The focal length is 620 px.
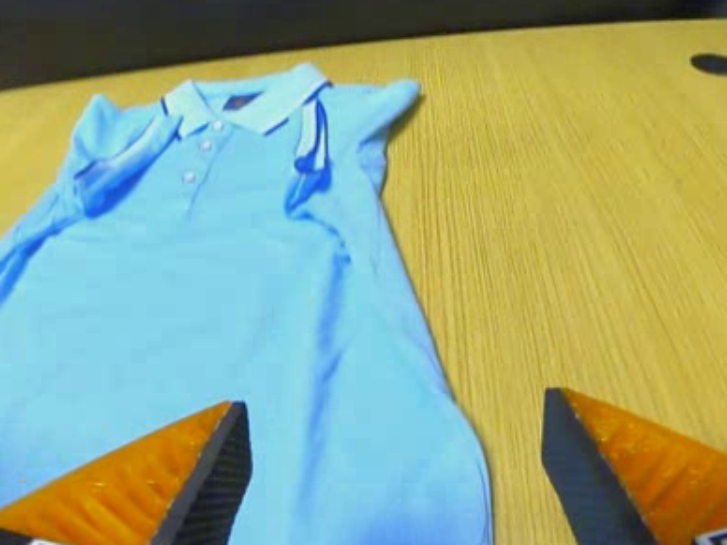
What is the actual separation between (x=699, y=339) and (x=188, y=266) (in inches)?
12.23

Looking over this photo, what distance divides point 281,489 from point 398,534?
0.057 m

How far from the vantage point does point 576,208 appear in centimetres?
37.3

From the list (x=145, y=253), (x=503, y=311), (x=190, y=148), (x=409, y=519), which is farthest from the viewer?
(x=190, y=148)

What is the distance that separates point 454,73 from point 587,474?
512mm

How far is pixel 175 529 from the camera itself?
0.096 m

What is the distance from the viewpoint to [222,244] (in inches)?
15.70

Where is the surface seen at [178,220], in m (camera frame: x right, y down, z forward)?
(-0.135, -0.040, 0.423)

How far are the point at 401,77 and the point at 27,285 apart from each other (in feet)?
1.338

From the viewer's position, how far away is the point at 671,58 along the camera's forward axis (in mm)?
516

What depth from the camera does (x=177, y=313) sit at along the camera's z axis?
35.2 cm

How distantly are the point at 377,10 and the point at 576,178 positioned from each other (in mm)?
359

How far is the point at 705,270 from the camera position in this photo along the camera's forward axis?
0.310 m

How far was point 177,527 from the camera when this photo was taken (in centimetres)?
9.7

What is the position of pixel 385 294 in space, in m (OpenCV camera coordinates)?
(0.012, 0.015, 0.335)

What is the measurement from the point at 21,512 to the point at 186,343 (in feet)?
0.799

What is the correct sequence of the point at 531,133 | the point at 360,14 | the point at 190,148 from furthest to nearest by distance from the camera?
1. the point at 360,14
2. the point at 190,148
3. the point at 531,133

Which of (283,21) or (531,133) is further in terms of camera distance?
(283,21)

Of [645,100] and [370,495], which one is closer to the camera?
[370,495]

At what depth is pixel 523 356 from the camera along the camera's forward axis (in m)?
0.295

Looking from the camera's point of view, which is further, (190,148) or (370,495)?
(190,148)

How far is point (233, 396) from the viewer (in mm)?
302

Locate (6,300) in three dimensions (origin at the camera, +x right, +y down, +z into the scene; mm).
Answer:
(-252, 36, 373)
